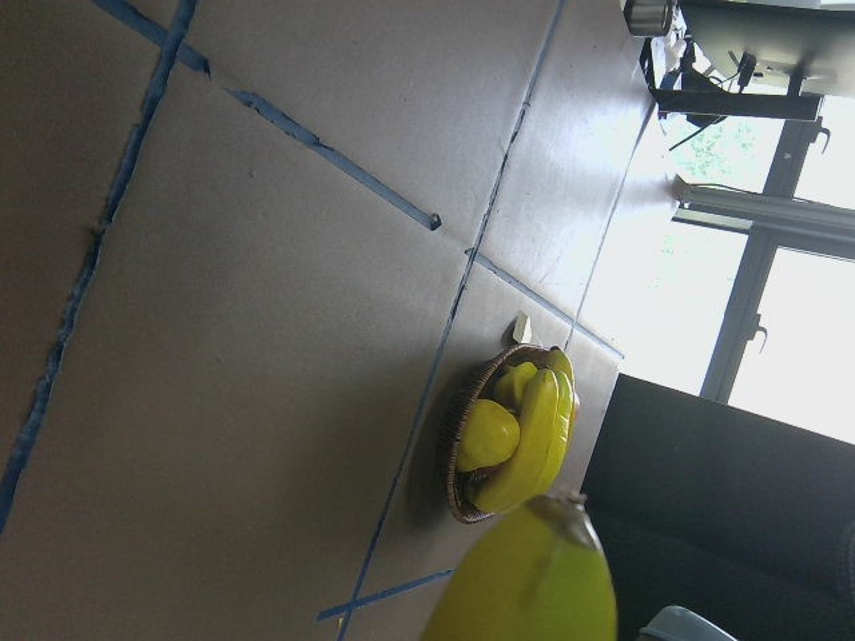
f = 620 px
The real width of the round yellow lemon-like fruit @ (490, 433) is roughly 6.3 cm.
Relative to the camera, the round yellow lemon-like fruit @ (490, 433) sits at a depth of 66.8 cm.
